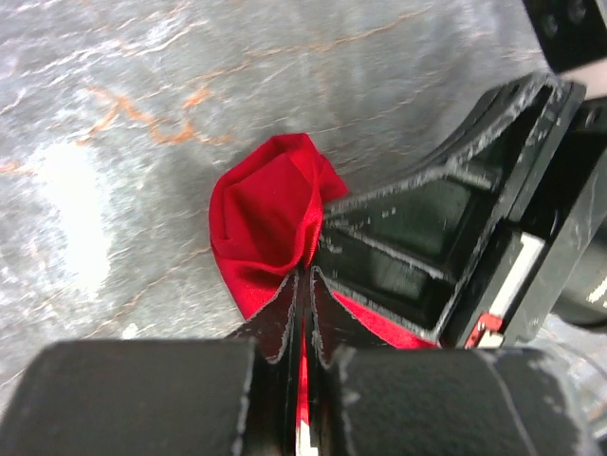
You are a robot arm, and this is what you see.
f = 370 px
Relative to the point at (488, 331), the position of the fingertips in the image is higher.
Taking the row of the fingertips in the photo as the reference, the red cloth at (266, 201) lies above it.
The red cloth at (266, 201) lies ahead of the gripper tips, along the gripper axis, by 0.02 m.
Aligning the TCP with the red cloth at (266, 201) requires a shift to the left.
